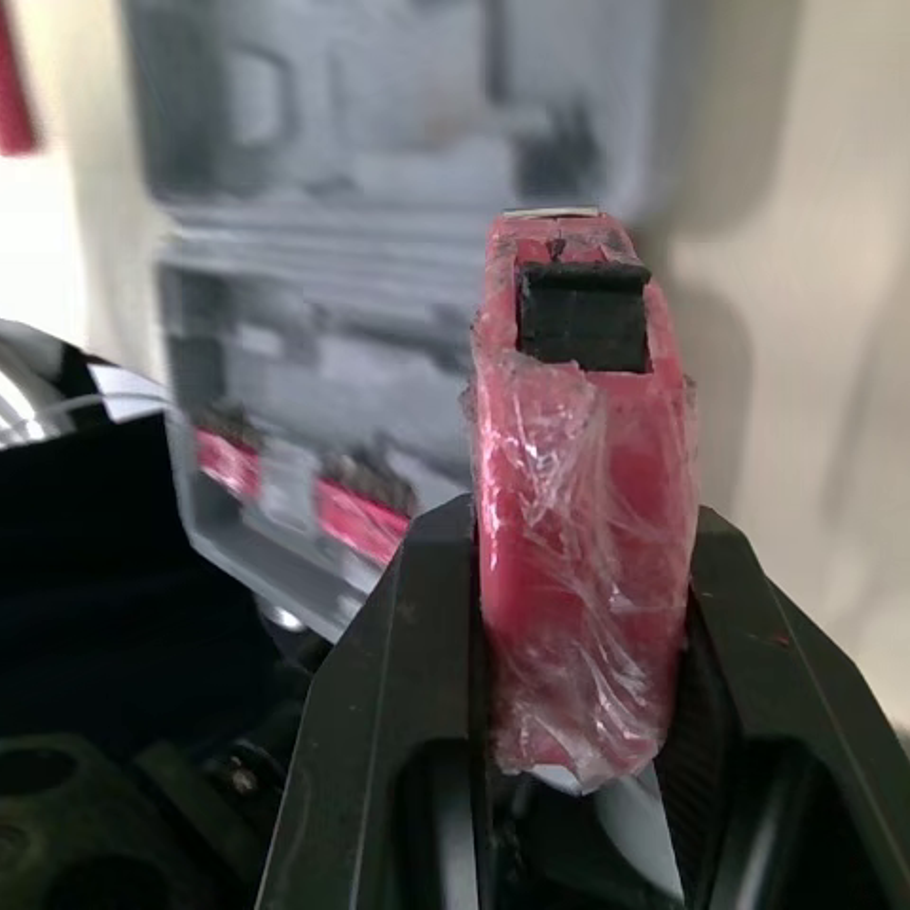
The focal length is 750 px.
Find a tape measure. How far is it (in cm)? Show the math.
Pixel: (586, 474)
Edges: (476, 507), (695, 495)
Span in the image = sqrt((695 - 476)^2 + (507 - 495)^2) = 219 px
Physical span: about 1.9 cm
Depth = focal length * physical span / span in the image = 750 * 1.9 / 219 = 6.5 cm
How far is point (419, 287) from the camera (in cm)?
17.8
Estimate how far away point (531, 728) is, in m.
0.068
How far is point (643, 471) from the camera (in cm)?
6.1
